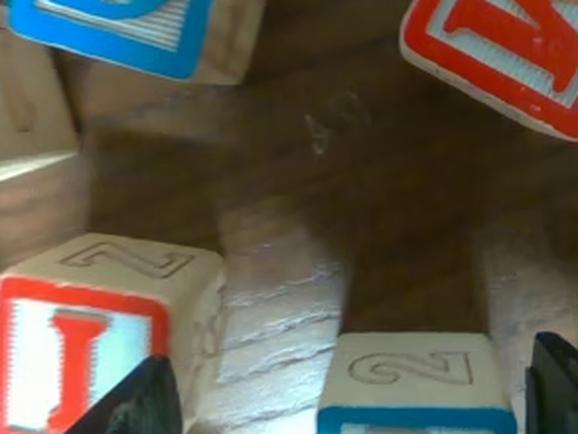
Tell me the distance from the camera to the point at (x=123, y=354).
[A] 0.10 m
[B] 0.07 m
[A] 0.10 m
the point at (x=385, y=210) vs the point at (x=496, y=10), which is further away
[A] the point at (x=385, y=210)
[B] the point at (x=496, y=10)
[A] the point at (x=385, y=210)
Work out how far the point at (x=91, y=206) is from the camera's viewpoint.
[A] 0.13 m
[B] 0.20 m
[A] 0.13 m
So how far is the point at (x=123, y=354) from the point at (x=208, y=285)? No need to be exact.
0.02 m.
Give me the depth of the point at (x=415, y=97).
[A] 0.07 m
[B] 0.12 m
[B] 0.12 m
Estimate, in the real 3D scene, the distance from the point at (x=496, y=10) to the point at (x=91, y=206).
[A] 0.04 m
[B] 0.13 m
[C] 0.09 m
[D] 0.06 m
[C] 0.09 m
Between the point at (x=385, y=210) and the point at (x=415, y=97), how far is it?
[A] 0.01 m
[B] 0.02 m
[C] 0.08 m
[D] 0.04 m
[B] 0.02 m
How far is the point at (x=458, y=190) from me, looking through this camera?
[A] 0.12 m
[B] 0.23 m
[A] 0.12 m
